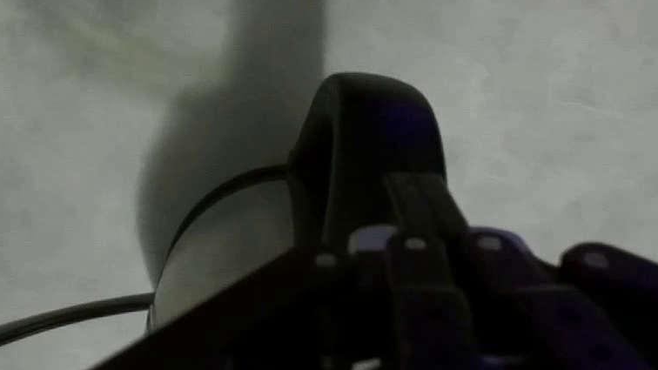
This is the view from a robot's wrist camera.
If I'm looking through this camera, how far away is the point at 304,77 in mm? Roughly is fine. Tell me briefly. Answer: 396 mm, roughly.
Tell me by how much the point at 16,117 is farther from the camera than the point at 378,256. [mm] Roughly is fine. Answer in a sentence. Answer: The point at 16,117 is 243 mm farther back.
Find the real distance, not the image one, between the point at 57,97 and the point at 16,117. [mm] Roughly is fine. Tell me briefly. Answer: Around 27 mm, point to point.
